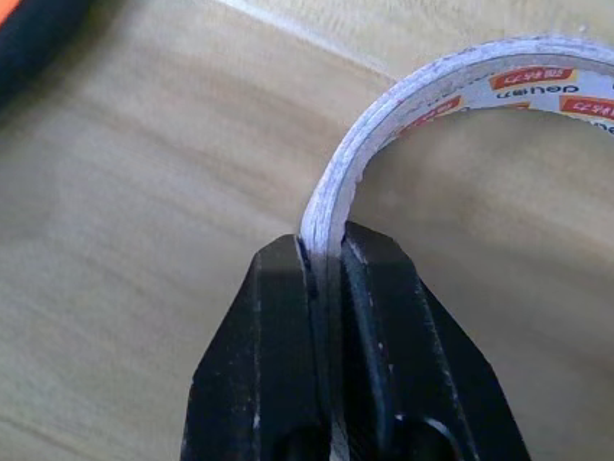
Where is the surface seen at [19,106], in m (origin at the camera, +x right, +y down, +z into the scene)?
(-0.055, -0.024, 0.104)

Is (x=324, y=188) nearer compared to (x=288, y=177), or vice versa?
(x=324, y=188)

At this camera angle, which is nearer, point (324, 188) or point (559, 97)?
point (324, 188)

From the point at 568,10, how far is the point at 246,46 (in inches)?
2.71

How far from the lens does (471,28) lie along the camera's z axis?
11.9cm

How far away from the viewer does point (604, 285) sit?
118 millimetres

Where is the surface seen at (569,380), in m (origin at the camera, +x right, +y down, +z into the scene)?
(0.051, 0.029, 0.115)

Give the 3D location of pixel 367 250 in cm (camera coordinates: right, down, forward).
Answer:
(0.9, 0.3, 8.2)

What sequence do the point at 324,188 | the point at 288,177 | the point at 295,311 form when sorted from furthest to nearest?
the point at 288,177 → the point at 324,188 → the point at 295,311

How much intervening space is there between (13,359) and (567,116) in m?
0.12

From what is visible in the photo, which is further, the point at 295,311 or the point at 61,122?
the point at 61,122

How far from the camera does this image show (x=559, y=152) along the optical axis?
11.8 centimetres

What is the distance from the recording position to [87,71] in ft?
0.35

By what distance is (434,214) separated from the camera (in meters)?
0.11

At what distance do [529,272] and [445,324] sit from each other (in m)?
0.05

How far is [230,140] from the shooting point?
0.361 ft

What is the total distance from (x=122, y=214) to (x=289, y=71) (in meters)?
0.04

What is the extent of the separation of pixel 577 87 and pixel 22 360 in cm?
11.5

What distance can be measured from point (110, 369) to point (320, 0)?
0.08 metres

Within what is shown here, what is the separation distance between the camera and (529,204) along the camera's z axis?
11.7 cm

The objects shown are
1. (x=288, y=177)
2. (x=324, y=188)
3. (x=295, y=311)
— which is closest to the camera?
(x=295, y=311)

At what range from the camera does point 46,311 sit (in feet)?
0.34

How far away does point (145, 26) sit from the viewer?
0.360 feet
